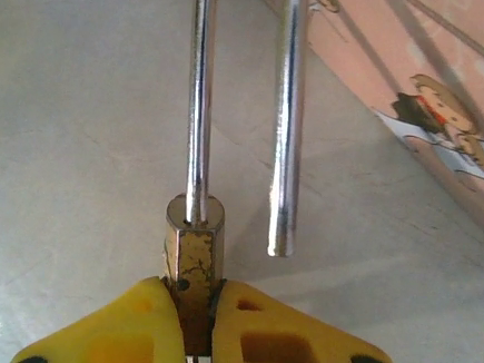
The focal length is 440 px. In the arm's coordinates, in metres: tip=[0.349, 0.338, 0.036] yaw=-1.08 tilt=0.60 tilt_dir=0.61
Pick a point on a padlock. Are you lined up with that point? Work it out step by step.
Padlock: at (194, 238)
Where the gripper would land if it went straight down: (203, 292)
Error right in the image ≈ 0.000 m
Error up in the image ≈ 0.016 m
Image right, in the arm's axes = (cos(yaw), sin(yaw)) = (cos(-1.08), sin(-1.08)) = (0.471, -0.882)
Image up, in the arm's axes = (-sin(yaw), cos(yaw)) = (0.882, 0.471)
Move = error right · image right + error up · image up = 0.000 · (0.471, -0.882) + 0.016 · (0.882, 0.471) = (0.014, 0.008) m
New position = tip + move = (0.349, 0.338) + (0.014, 0.008) = (0.363, 0.346) m
Distance to move = √(0.014² + 0.008²) = 0.016 m
Lined up (within 0.02 m)? 0.016 < 0.02, so yes
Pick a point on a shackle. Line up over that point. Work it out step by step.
Shackle: at (285, 100)
Where the gripper would land if it went straight down: (203, 292)
Error right in the image ≈ 0.017 m
Error up in the image ≈ 0.038 m
Image right, in the arm's axes = (cos(yaw), sin(yaw)) = (cos(-1.08), sin(-1.08)) = (0.471, -0.882)
Image up, in the arm's axes = (-sin(yaw), cos(yaw)) = (0.882, 0.471)
Move = error right · image right + error up · image up = 0.017 · (0.471, -0.882) + 0.038 · (0.882, 0.471) = (0.042, 0.003) m
New position = tip + move = (0.349, 0.338) + (0.042, 0.003) = (0.391, 0.341) m
Distance to move = √(0.042² + 0.003²) = 0.042 m
Already lined up (within 0.02 m)? 0.042 ≥ 0.02, so no
